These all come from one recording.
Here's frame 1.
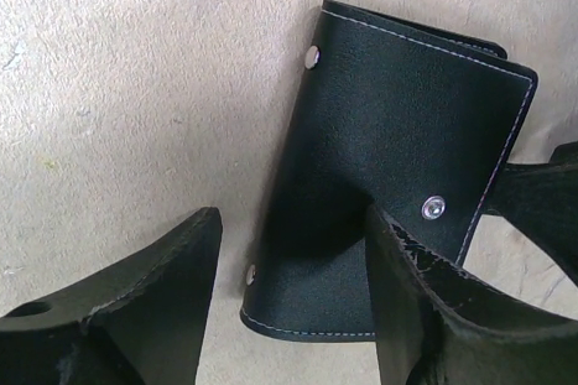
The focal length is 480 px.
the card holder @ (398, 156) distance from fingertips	3.8 cm
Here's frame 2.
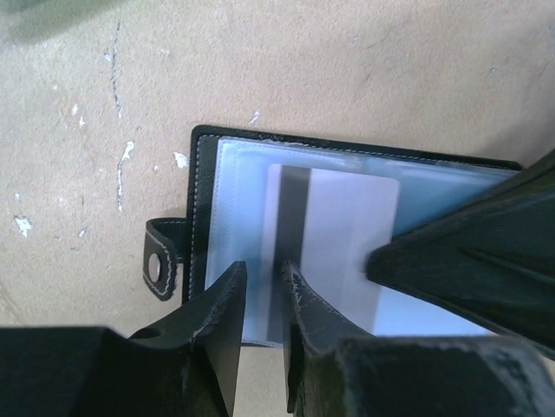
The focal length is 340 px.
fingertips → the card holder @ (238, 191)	3.5 cm
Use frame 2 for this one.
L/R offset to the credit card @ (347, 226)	right 3.7 cm
